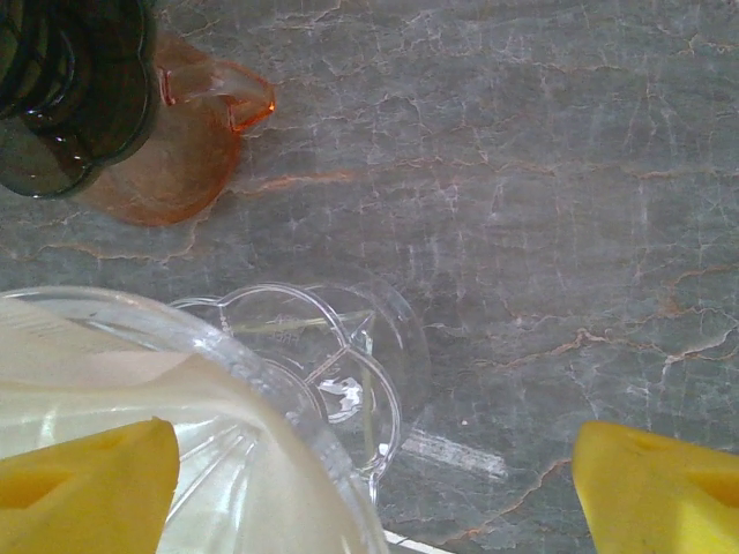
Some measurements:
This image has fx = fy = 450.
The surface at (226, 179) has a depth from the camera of 0.258 m.
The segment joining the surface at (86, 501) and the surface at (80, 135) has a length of 0.151 m.
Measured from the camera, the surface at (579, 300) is 0.243 m away.
